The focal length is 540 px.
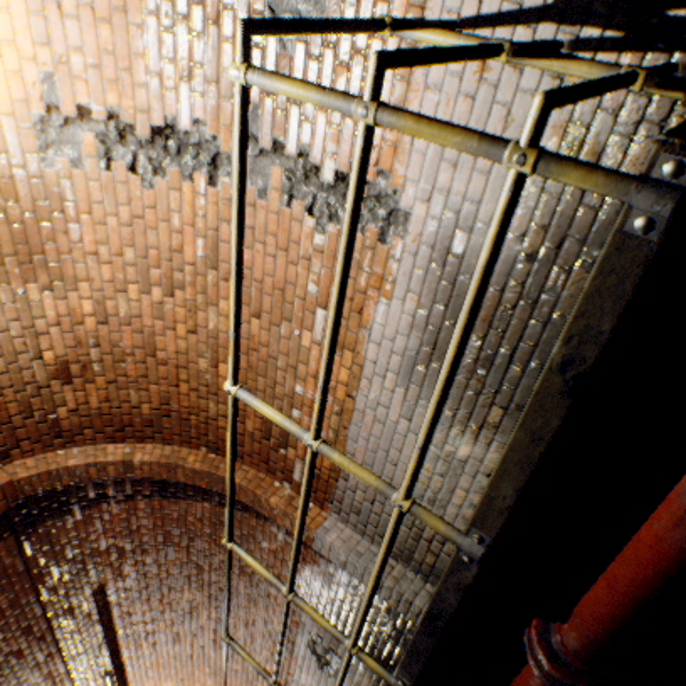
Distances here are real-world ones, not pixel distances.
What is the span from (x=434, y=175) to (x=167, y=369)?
286 centimetres

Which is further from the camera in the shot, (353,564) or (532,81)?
(353,564)

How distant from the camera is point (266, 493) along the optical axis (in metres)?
4.92

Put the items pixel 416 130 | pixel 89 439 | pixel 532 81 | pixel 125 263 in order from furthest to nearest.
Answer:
1. pixel 89 439
2. pixel 125 263
3. pixel 532 81
4. pixel 416 130

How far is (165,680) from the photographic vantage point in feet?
27.0

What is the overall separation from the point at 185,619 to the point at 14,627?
7.57 ft

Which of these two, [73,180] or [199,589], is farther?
[199,589]

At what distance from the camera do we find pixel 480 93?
279cm

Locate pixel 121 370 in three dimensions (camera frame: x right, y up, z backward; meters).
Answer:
(-1.98, -0.27, -4.67)

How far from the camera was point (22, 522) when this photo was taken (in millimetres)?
5141

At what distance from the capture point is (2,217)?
370cm

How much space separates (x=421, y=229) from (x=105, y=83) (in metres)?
2.18

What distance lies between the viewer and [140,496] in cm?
563

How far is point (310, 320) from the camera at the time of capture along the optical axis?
13.1 ft

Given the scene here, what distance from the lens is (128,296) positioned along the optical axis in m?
4.28

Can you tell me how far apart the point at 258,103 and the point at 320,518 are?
3.37 metres

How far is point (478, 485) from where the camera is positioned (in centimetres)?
369

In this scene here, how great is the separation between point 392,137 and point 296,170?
70 cm

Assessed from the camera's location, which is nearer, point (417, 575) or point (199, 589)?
point (417, 575)

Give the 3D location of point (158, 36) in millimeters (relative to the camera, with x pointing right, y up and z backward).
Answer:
(-1107, 1799, -3341)

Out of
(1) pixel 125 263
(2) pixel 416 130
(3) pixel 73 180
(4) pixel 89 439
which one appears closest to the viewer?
(2) pixel 416 130

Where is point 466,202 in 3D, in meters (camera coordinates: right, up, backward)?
(0.65, 0.73, -3.02)

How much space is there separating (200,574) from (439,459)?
4217 mm
